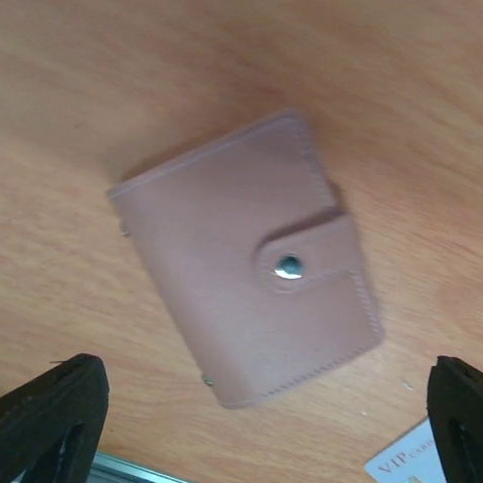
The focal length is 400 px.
depth of the card holder @ 246,242
Roughly is fine. Tell me briefly.
Answer: The range from the camera to the card holder @ 246,242 is 6 inches.
Planning a pinch grasp: is the card holder @ 246,242 narrower than the 2.2 inches finger gap? Yes or no?
Answer: No
